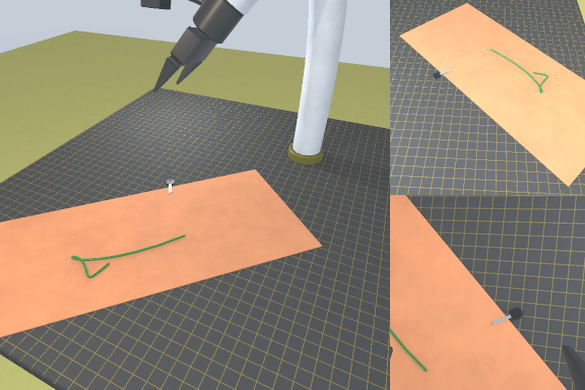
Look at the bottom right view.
1. How far apart are the fingertips and the key at x=512, y=315, in centimetres? Reply in plain English.
That's about 23.9 centimetres.
